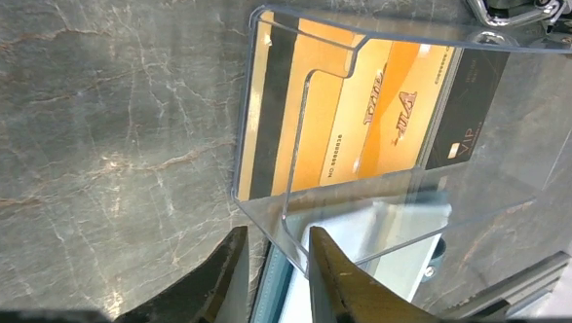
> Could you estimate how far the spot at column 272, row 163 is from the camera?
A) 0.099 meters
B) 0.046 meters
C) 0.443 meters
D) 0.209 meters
D) 0.209 meters
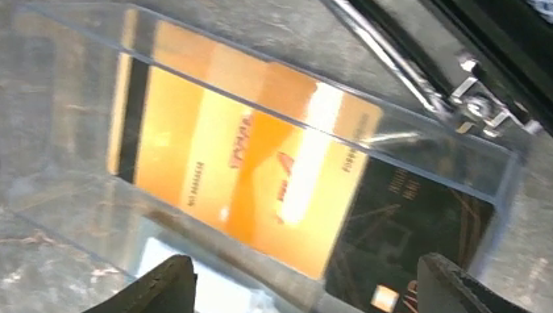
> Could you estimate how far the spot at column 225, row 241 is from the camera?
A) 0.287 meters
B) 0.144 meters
A) 0.287 meters
